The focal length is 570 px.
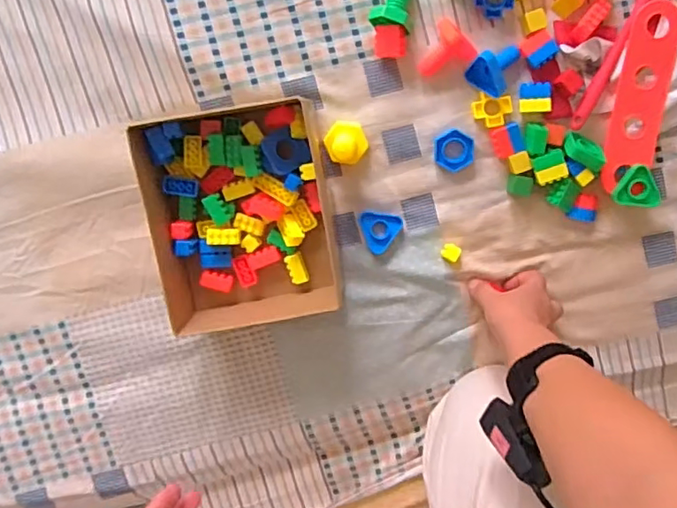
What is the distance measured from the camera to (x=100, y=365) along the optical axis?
0.68 meters

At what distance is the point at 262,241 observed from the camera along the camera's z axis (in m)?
0.61

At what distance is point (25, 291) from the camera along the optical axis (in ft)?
2.19

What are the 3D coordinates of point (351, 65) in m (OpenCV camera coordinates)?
(0.014, -0.199, 0.578)

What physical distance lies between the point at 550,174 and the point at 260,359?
37.9cm

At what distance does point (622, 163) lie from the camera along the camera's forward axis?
1.865 feet

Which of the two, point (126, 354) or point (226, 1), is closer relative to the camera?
point (226, 1)

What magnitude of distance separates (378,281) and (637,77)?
34.7 centimetres

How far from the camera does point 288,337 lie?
0.66 m

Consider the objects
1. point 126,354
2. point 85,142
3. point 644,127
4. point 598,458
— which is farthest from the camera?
point 126,354

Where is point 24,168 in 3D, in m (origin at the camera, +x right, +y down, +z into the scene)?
(-0.324, -0.093, 0.618)

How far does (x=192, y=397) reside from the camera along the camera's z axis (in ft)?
2.25

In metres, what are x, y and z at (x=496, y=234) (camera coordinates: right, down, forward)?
(0.176, -0.023, 0.616)

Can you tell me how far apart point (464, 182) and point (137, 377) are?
0.43 metres

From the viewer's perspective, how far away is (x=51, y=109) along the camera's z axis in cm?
60.8

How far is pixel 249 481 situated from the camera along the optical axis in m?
0.73

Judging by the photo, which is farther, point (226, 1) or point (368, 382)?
point (368, 382)

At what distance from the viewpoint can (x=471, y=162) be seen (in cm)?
59.0

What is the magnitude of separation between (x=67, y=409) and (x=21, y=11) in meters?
0.44

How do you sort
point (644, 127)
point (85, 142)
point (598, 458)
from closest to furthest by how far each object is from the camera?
point (598, 458) < point (644, 127) < point (85, 142)

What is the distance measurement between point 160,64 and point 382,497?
0.57m

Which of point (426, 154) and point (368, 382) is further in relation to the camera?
point (368, 382)

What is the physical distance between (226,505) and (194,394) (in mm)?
156
